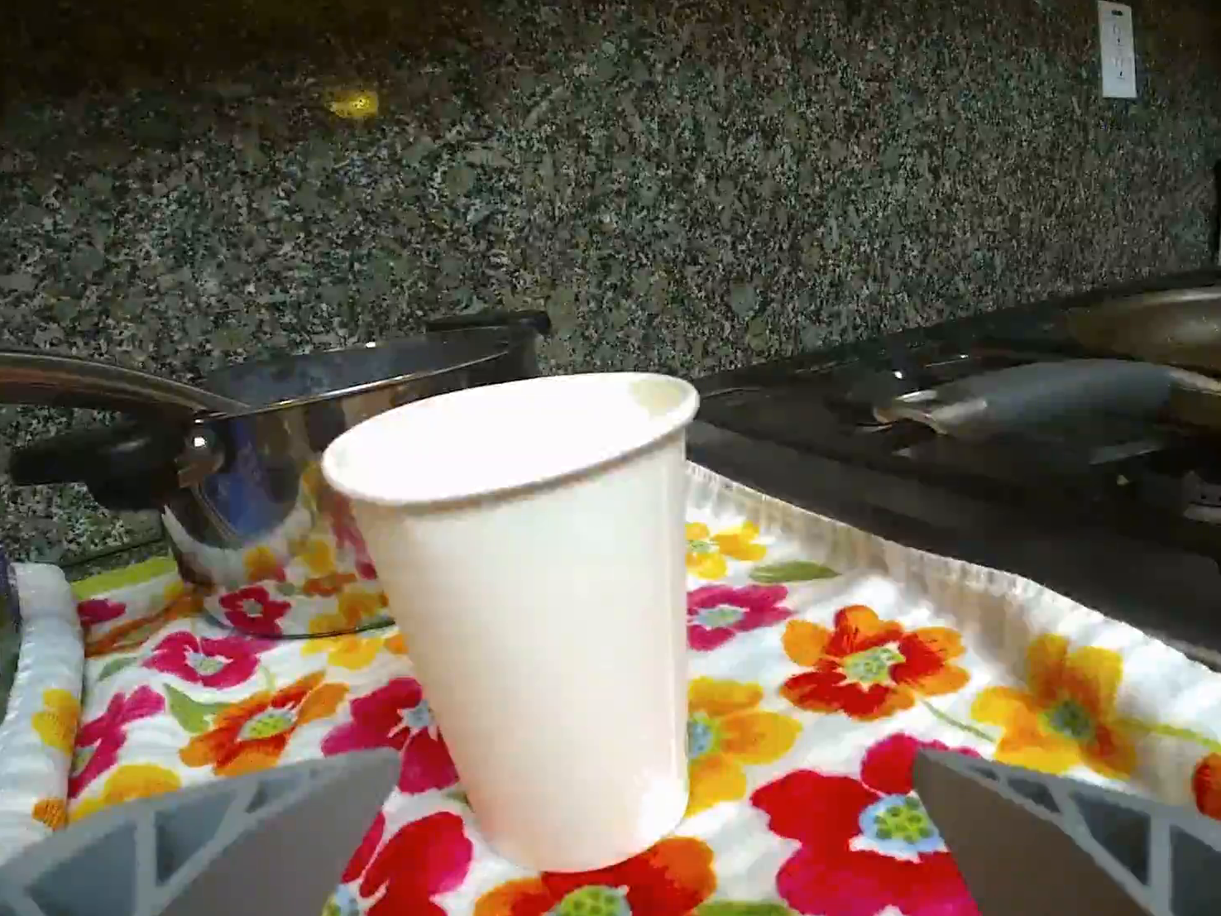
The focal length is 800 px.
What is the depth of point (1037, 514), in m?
0.32
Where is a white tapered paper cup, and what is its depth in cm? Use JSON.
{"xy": [530, 614], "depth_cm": 15.7}
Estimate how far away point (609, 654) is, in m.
0.17
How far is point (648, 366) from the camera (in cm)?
67.1
